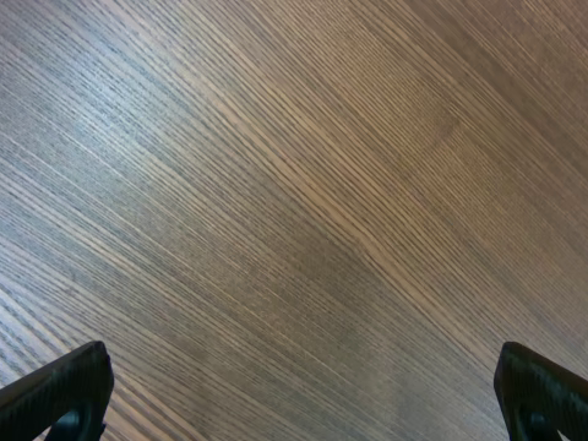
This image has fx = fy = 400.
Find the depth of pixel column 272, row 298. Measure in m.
0.209 m

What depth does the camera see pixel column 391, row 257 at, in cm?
22.3 cm

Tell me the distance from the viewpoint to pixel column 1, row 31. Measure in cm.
18.3 cm

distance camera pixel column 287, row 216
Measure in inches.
8.3 in

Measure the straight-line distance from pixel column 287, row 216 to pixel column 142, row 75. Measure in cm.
9.9 cm

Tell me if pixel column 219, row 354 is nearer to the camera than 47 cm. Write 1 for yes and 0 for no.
1

